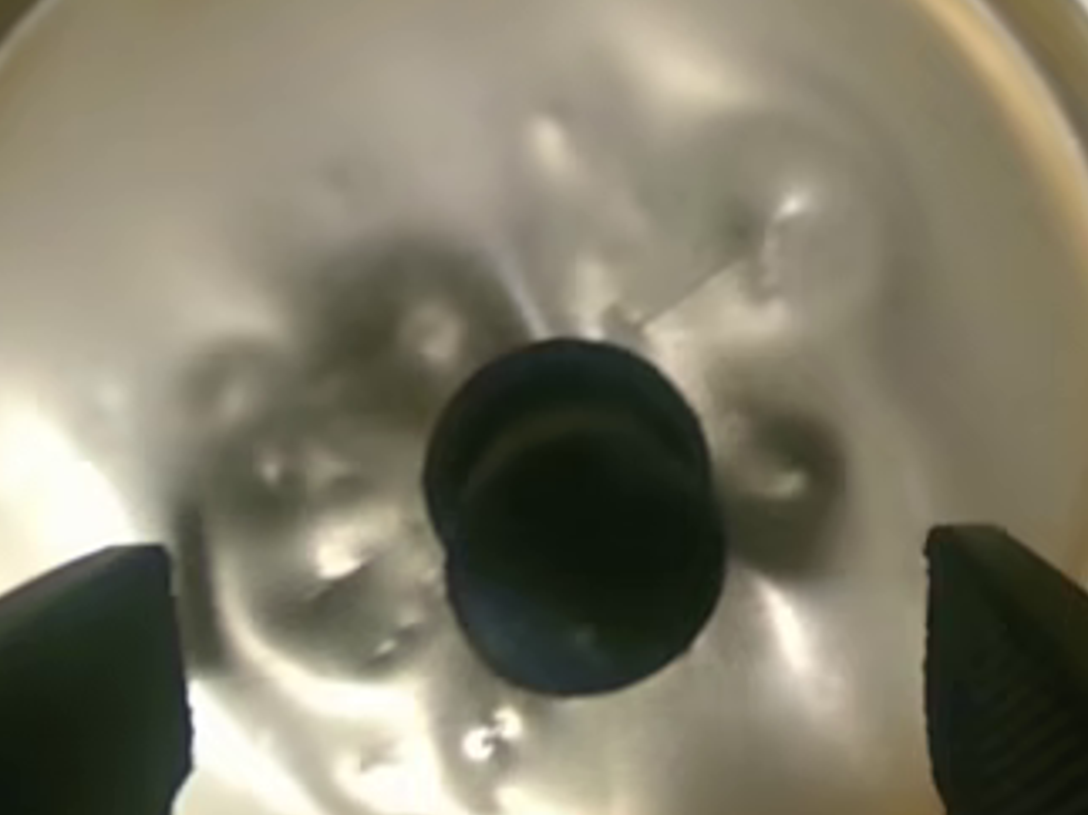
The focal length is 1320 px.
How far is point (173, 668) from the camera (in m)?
0.118
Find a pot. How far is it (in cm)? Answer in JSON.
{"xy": [954, 234], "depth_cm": 14.0}
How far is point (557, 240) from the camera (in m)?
0.128
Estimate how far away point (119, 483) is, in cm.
12.6
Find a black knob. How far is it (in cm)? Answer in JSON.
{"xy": [574, 520], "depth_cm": 10.5}
